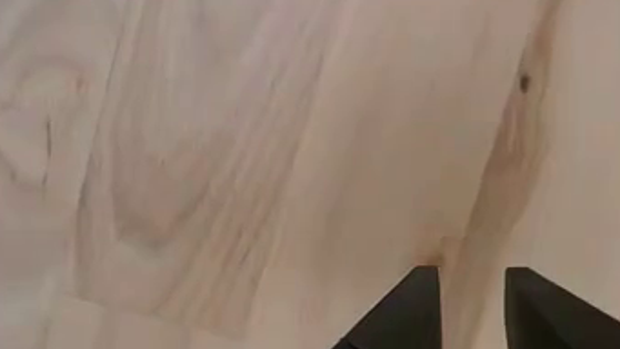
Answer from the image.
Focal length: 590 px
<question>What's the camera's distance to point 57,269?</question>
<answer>about 15.7 centimeters</answer>
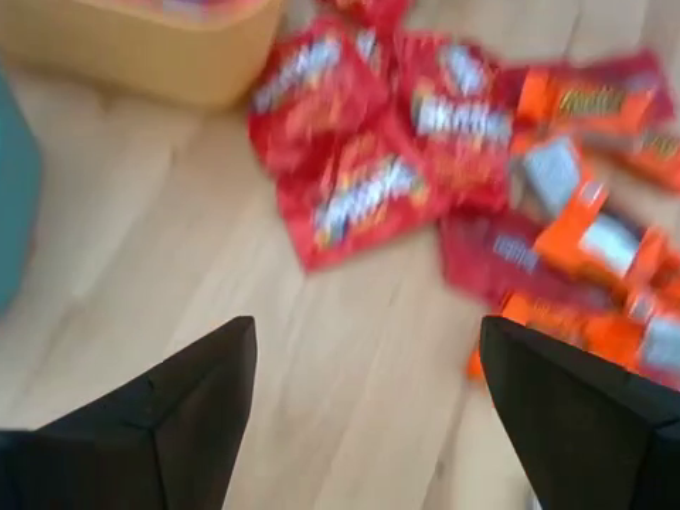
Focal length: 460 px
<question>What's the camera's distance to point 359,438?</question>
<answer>about 21.6 centimeters</answer>
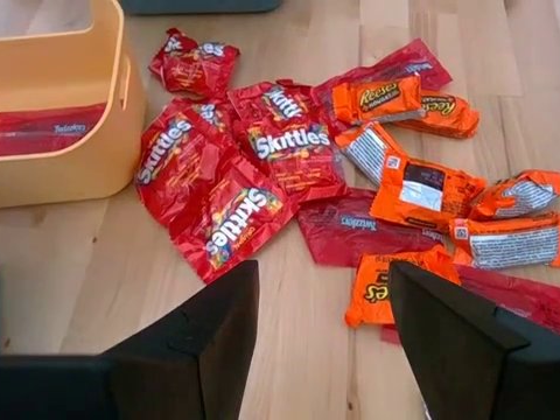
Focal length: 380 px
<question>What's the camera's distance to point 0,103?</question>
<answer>about 33.8 centimeters</answer>
